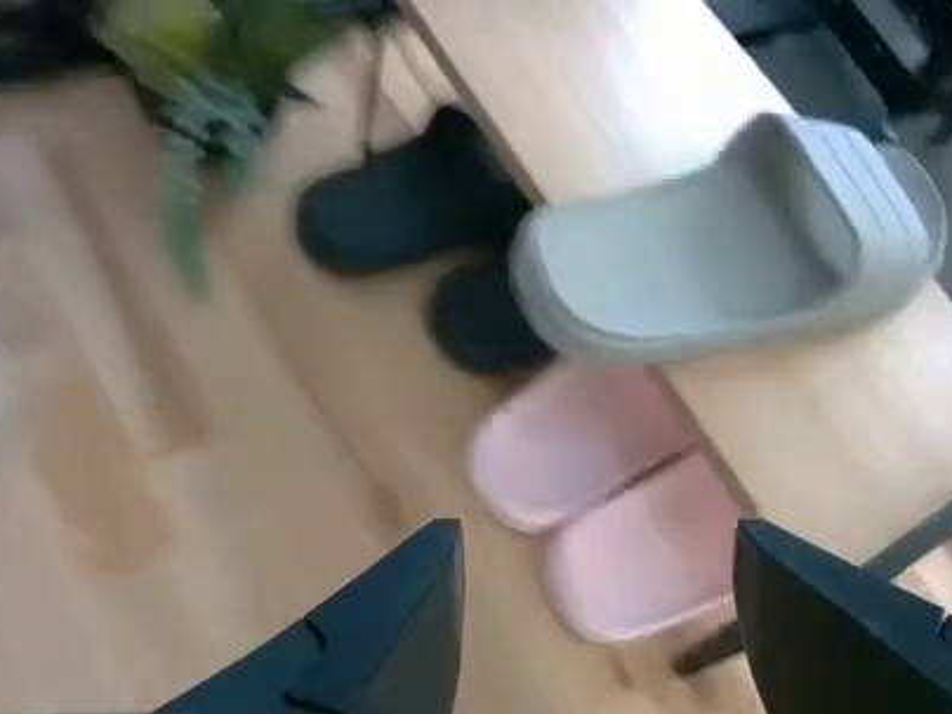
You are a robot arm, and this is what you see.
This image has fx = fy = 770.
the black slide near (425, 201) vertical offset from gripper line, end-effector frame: 14 millimeters up
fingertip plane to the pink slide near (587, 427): 350 millimeters
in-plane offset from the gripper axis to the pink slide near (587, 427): 14 millimeters right, 115 millimeters down
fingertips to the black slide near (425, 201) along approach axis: 435 millimeters
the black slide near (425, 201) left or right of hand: left
